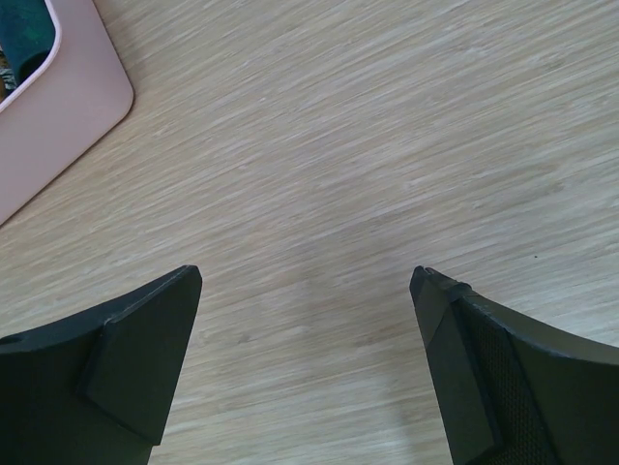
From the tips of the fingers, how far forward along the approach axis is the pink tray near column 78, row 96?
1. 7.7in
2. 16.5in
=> 1
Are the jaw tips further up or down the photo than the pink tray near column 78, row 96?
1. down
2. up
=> 1
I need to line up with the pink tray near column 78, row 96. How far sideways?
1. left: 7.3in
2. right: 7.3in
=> 1
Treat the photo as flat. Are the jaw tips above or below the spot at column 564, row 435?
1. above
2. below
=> 1
